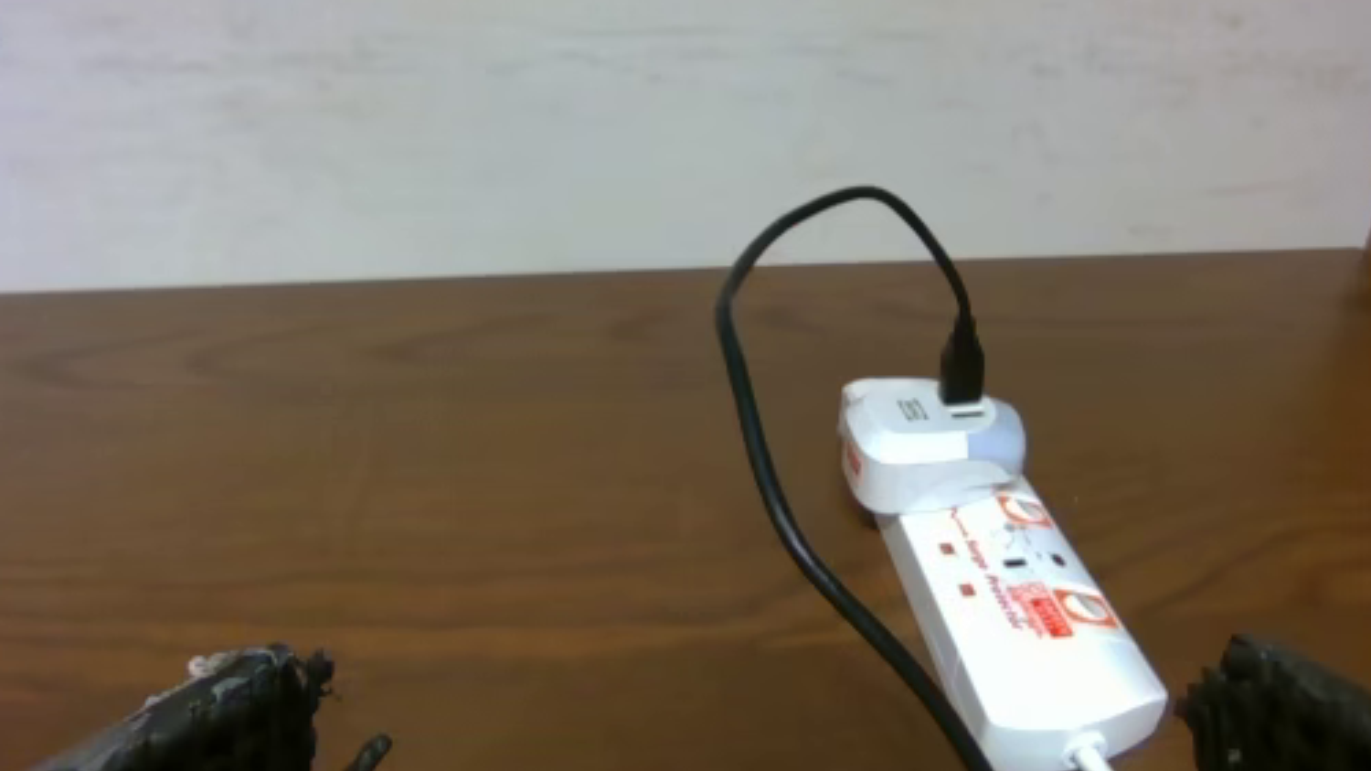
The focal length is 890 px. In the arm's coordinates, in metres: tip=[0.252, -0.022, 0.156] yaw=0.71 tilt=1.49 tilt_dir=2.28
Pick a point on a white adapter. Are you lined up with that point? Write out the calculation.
White adapter: at (928, 437)
Going straight down, the gripper lands: below the image
Gap right in the image ≈ 0.069 m
Gap up in the image ≈ 0.229 m
Image right, in the arm's axes = (cos(yaw), sin(yaw)) = (cos(0.71), sin(0.71)) = (0.758, 0.652)
Image up, in the arm's axes = (-sin(yaw), cos(yaw)) = (-0.652, 0.758)
Move = gap right × image right + gap up × image up = 0.069 × (0.758, 0.652) + 0.229 × (-0.652, 0.758) = (-0.097, 0.219) m
New position = tip + move = (0.252, -0.022) + (-0.097, 0.219) = (0.155, 0.197) m
Length of the move = √((-0.097)² + 0.219²) = 0.240 m
Lined up (within 0.02 m)? 0.240 ≥ 0.02, so no
